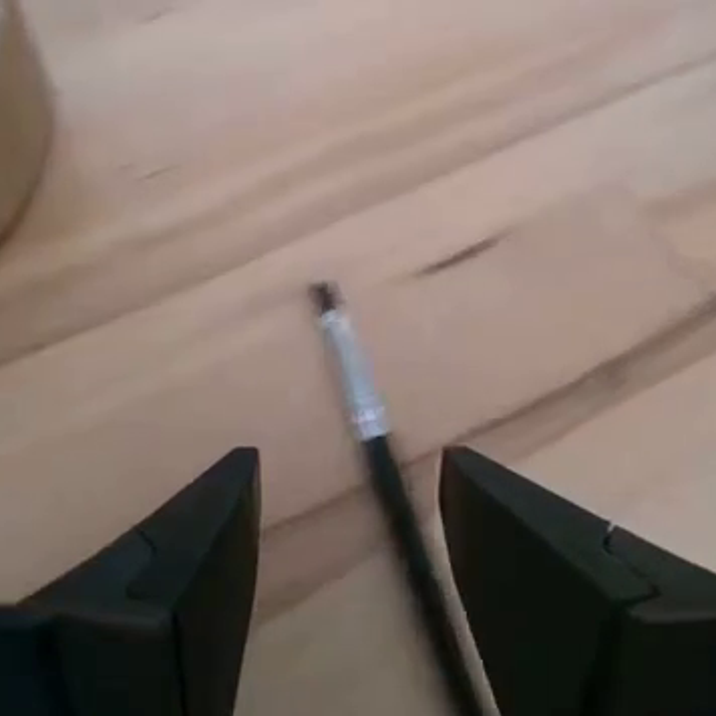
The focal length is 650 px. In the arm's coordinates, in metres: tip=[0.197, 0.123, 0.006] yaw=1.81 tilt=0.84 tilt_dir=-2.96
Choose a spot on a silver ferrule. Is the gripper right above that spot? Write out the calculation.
Silver ferrule: at (367, 411)
Spot straight below the gripper: (339, 513)
Offset right in the picture ≈ 0.006 m
Offset up in the picture ≈ 0.022 m
Picture right, in the arm's axes = (cos(yaw), sin(yaw)) = (cos(1.81), sin(1.81)) = (-0.237, 0.972)
Picture up, in the arm's axes = (-sin(yaw), cos(yaw)) = (-0.972, -0.237)
Move = offset right × picture right + offset up × picture up = 0.006 × (-0.237, 0.972) + 0.022 × (-0.972, -0.237) = (-0.023, 0.001) m
New position = tip + move = (0.197, 0.123) + (-0.023, 0.001) = (0.174, 0.124) m
Distance to move = √((-0.023)² + 0.001²) = 0.023 m
Lined up (within 0.02 m)? 0.023 ≥ 0.02, so no
